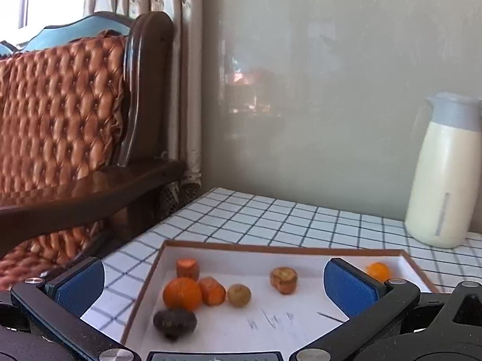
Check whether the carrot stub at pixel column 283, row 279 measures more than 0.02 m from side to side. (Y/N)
Y.
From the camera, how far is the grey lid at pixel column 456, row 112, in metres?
0.458 m from the camera.
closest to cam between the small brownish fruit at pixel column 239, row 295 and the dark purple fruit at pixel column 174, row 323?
The dark purple fruit is nearer the lens.
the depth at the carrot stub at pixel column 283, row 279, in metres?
It's roughly 0.393 m from the lens.
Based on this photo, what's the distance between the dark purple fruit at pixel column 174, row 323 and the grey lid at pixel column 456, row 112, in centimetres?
Estimated: 54.1 cm.
